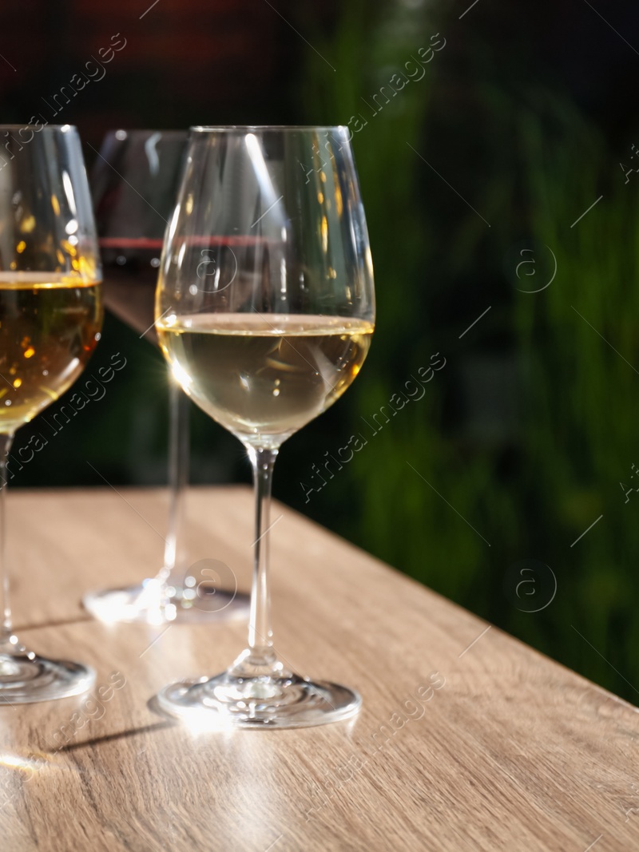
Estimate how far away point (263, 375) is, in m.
1.179
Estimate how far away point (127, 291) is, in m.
1.405
